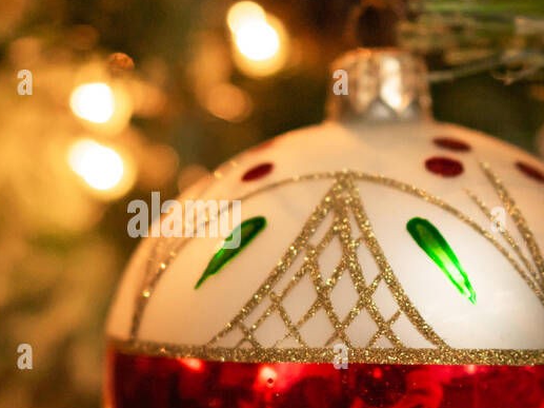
Q: open gripper how much for the silver ornament cap at 379,85?
A: In reality, the silver ornament cap at 379,85 is 1.5 centimeters wide.
Q: hey which is further back, the christmas tree ornament at 383,368 or the silver ornament cap at 379,85
A: Of the christmas tree ornament at 383,368 and the silver ornament cap at 379,85, the more remote from the camera is the silver ornament cap.
